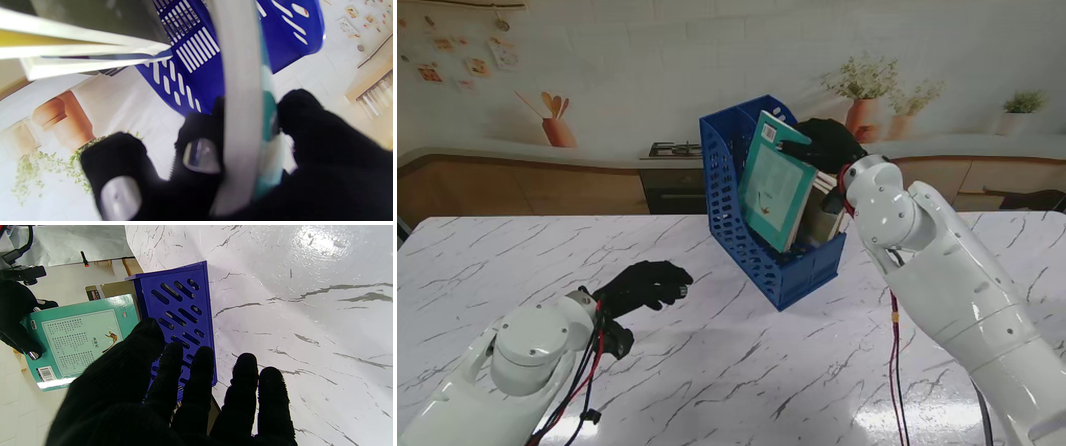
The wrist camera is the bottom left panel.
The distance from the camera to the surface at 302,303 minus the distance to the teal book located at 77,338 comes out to -12 centimetres.
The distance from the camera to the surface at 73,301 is 85 centimetres.
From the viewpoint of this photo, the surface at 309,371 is 18 centimetres away.
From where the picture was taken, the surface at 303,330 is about 18 centimetres away.
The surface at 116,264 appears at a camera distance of 110 centimetres.
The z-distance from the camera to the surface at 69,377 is 31 centimetres.
